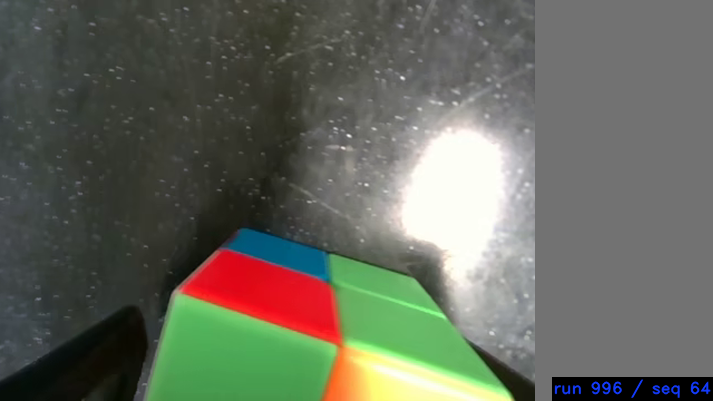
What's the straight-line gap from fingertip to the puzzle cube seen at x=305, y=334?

approximately 4.2 centimetres

